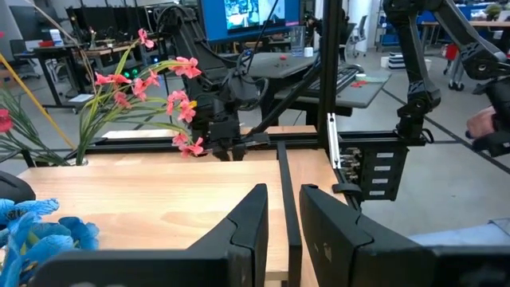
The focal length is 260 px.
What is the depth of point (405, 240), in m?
0.06
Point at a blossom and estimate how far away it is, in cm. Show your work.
Location: (5, 120)
Opposite edges: (6, 109), (6, 131)
Size in the image = 131 − 109 = 22 px
True size ≈ 3.3 cm
Distance from the camera = focal length × true size ÷ size in the image = 260 × 3.3 ÷ 22 = 39.0 cm
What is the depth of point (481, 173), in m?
2.01
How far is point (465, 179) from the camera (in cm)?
194.6
